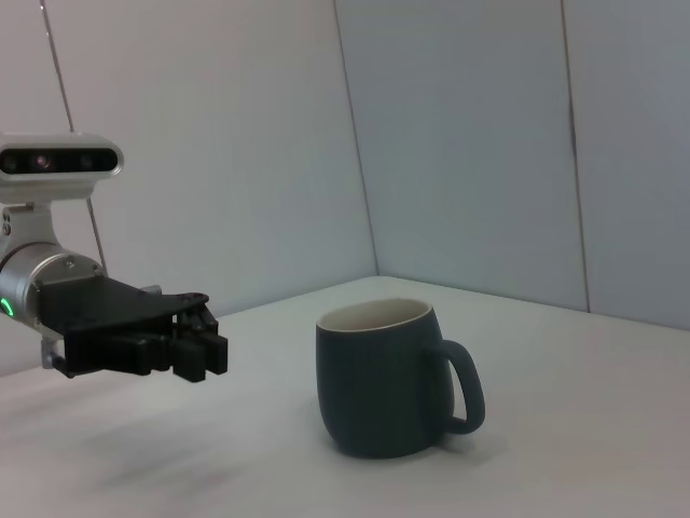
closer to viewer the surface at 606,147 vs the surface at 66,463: The surface at 66,463
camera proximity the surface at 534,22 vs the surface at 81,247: The surface at 534,22
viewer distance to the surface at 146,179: 852mm
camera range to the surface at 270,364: 662mm
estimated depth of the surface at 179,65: 858mm
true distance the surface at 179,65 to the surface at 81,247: 266mm
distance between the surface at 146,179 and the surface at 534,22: 507mm
